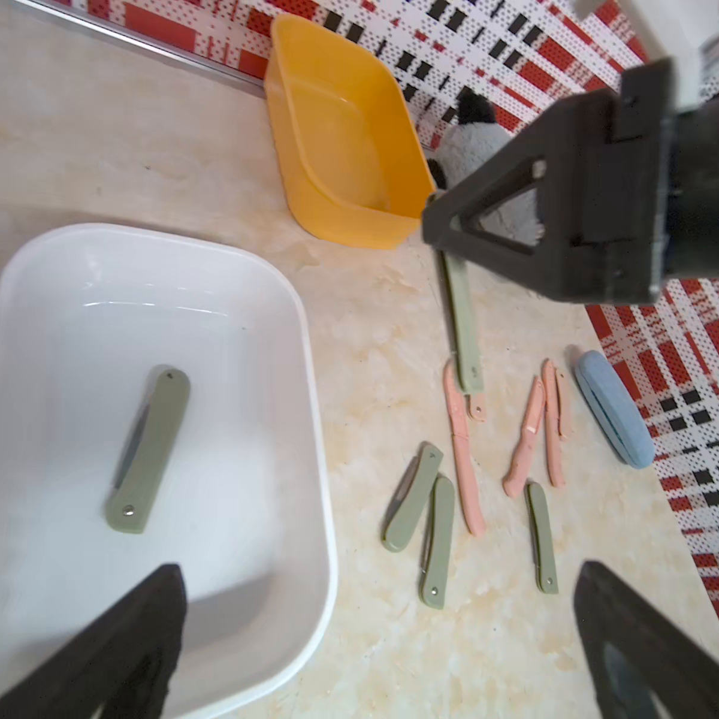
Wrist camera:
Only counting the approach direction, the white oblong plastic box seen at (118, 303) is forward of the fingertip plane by 20.9 cm.
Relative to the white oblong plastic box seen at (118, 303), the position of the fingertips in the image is lower.
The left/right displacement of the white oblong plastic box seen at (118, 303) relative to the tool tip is 18.3 cm left.
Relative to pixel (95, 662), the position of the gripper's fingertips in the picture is higher.
